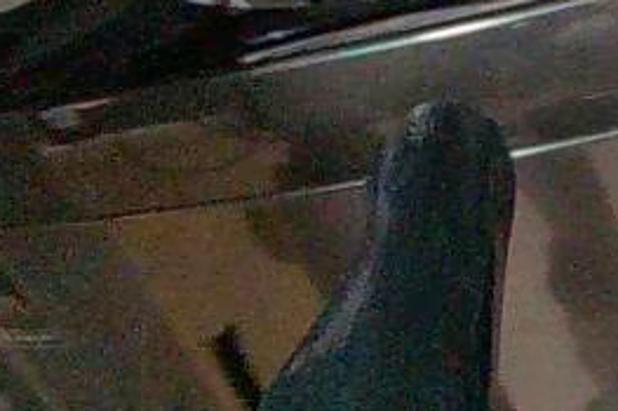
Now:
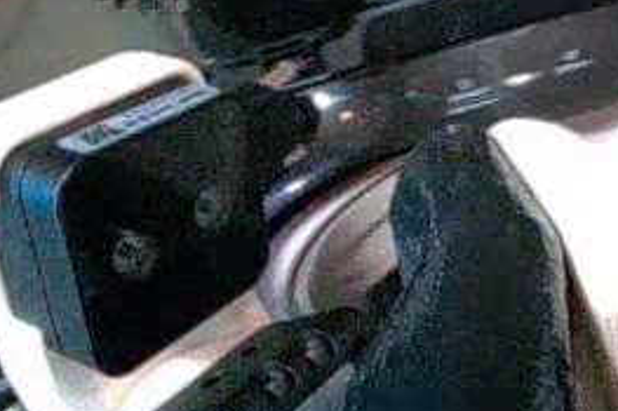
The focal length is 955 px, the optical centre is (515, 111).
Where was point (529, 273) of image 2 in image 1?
on the gripper
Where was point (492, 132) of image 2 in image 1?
moved
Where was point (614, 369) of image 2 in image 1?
moved
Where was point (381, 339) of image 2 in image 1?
on the gripper
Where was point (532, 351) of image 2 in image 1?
on the gripper
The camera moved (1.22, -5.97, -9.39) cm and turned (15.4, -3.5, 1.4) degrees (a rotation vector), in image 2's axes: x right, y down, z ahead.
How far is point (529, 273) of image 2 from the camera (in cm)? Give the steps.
In image 1: it moves with the camera, so can't triangulate
Depth by eye ≈ 6.8 cm
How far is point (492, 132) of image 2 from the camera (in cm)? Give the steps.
In image 1: it moved, so can't triangulate
Depth by eye ≈ 9.1 cm
